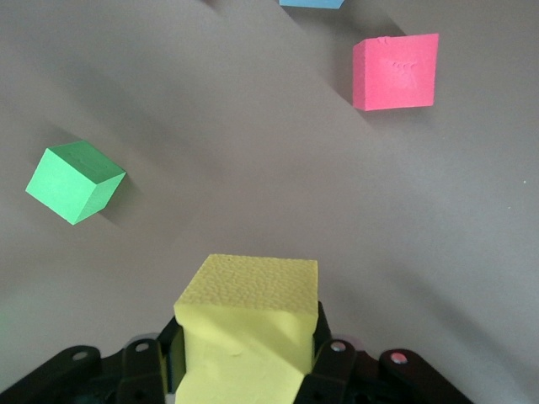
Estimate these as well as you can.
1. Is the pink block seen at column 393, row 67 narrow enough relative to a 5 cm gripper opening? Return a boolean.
False
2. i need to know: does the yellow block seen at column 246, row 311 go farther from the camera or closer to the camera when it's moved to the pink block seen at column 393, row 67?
farther
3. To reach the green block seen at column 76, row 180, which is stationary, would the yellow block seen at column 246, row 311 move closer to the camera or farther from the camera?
farther
